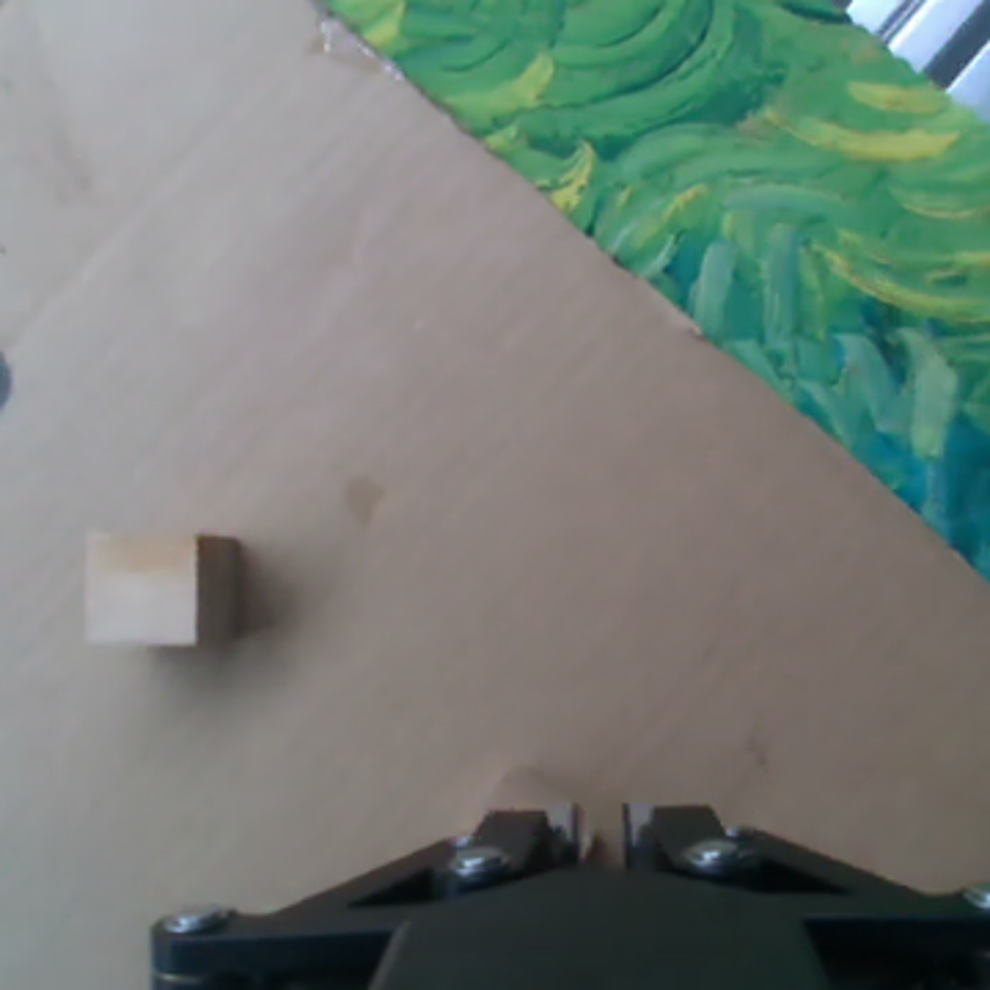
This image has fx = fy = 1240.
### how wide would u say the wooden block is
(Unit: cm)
~4.0 centimeters

